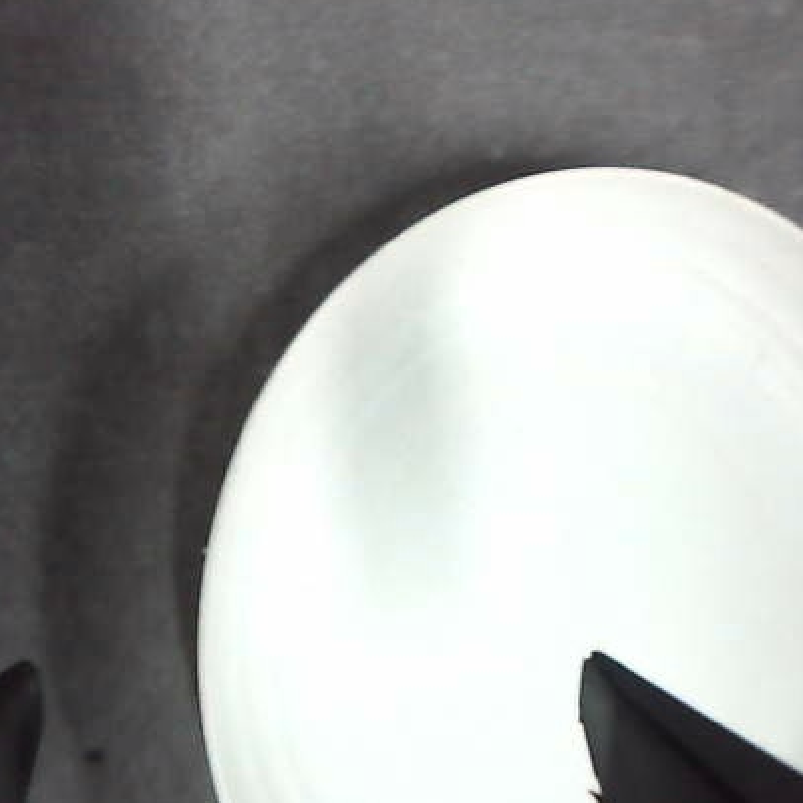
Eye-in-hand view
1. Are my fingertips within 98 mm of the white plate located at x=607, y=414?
No.
